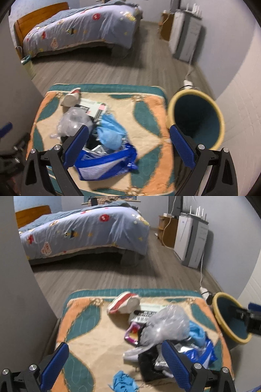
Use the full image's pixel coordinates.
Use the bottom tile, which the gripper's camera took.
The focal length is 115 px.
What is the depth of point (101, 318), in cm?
32.9
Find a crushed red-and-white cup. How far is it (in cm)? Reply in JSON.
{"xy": [125, 304], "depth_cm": 28.0}
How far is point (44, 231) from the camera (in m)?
0.79
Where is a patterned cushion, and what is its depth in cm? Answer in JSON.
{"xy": [82, 336], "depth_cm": 28.9}
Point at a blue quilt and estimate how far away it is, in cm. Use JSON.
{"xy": [87, 231], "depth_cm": 76.5}
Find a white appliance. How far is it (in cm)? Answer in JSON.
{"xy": [190, 238], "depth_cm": 82.2}
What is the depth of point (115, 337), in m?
0.29
